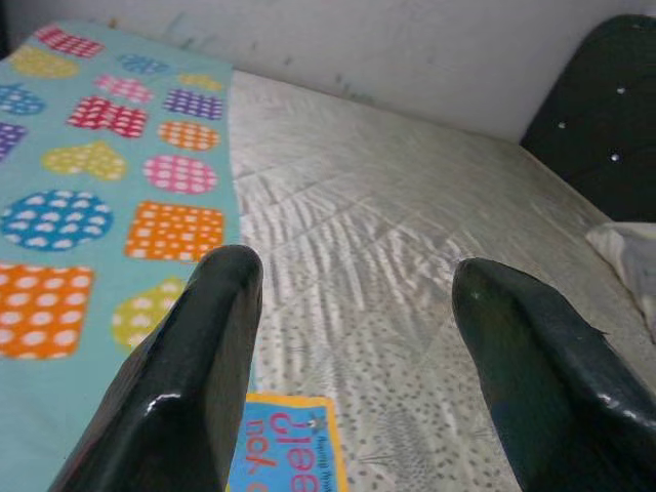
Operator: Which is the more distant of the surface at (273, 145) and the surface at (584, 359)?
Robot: The surface at (273, 145)
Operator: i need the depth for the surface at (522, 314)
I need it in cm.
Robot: Approx. 7.3 centimetres
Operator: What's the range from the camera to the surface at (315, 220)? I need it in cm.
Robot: Approx. 77.9 centimetres
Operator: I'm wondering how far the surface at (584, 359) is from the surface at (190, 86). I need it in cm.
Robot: Approx. 117.9 centimetres
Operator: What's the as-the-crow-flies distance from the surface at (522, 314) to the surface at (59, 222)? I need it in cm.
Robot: Approx. 64.0 centimetres
